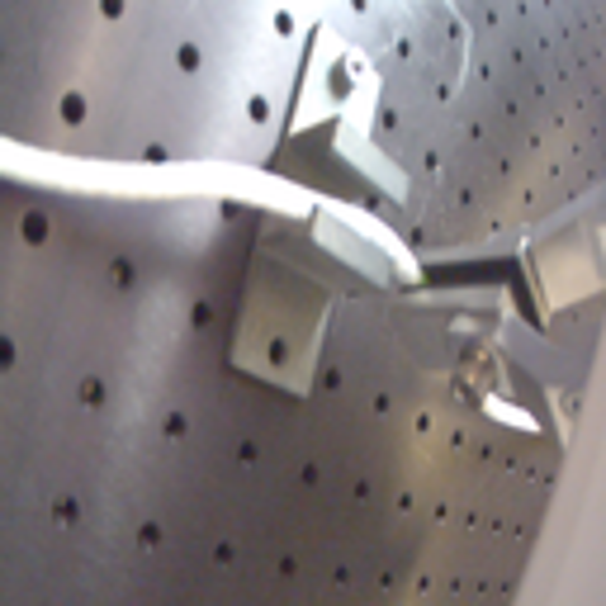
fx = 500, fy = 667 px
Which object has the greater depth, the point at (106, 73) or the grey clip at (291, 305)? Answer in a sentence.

Of the pair the point at (106, 73) and the grey clip at (291, 305), the one farther out is the grey clip at (291, 305).

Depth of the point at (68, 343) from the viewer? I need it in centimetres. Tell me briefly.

The depth of the point at (68, 343) is 11.6 centimetres.

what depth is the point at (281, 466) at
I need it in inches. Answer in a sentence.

From the lens, the point at (281, 466) is about 6.1 inches away.

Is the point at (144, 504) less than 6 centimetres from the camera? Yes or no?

no

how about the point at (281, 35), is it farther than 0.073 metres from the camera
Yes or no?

yes

